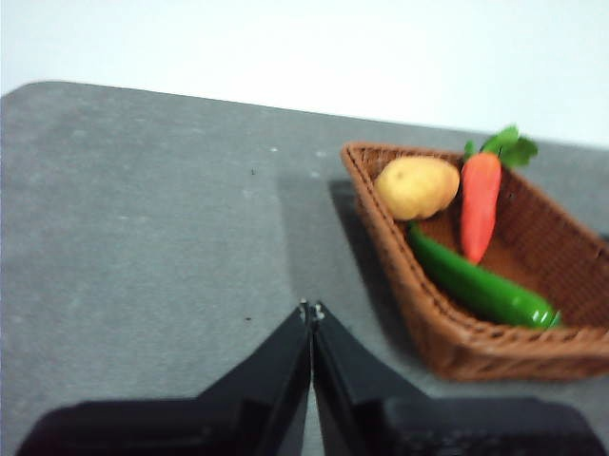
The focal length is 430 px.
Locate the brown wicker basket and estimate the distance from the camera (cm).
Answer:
(431, 313), 24.8 cm

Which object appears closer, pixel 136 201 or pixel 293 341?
pixel 293 341

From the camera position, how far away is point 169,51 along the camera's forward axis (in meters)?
0.670

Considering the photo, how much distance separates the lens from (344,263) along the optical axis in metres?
0.377

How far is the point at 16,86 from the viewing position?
668mm

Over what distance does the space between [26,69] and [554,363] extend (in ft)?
2.536

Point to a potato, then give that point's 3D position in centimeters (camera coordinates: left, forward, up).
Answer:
[416, 186], at (-9.9, 40.8, 4.0)

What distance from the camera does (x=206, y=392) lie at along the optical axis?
0.081 m

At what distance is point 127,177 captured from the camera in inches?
17.45

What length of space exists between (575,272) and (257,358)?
1.136 ft

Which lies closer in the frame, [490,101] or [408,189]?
[408,189]

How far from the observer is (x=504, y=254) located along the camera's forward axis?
415mm

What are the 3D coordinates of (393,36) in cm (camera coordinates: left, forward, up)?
(-13.2, 70.0, 31.1)

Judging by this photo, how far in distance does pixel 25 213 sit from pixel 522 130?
80.7 cm

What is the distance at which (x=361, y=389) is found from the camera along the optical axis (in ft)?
0.265

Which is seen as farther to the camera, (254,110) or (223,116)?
(254,110)

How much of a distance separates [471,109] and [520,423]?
815 millimetres

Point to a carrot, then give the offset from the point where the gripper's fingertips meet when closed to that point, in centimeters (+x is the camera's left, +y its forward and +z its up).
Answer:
[479, 203], offset (-15.8, 27.6, 5.0)

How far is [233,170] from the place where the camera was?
0.498 metres

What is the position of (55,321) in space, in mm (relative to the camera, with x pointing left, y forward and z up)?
(160, 272, -58)

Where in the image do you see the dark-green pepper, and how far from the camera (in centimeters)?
(481, 284), 31.9 centimeters
